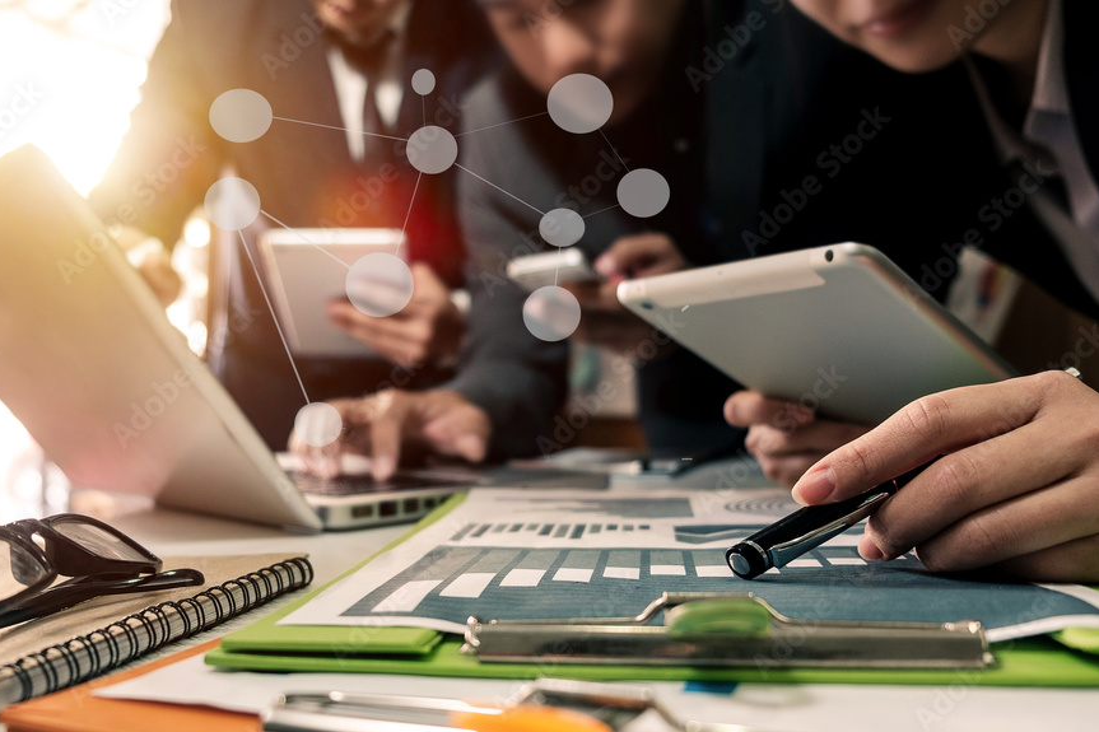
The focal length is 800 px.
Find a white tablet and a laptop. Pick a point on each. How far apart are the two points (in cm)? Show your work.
White tablet: at (819, 331), depth ≈ 30.0 cm
Laptop: at (105, 354), depth ≈ 33.5 cm
Difference in the image plane ≈ 28.4 cm
Depth difference = 33.5 - 30.0 = 3.5 cm
Distance = √(difference in the image plane² + depth difference²) = √(28.4² + 3.5²) = 28.6 cm
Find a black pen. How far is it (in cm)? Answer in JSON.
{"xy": [809, 530], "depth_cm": 23.9}
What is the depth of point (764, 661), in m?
0.176
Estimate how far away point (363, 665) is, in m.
0.190
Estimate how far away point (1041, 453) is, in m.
0.231
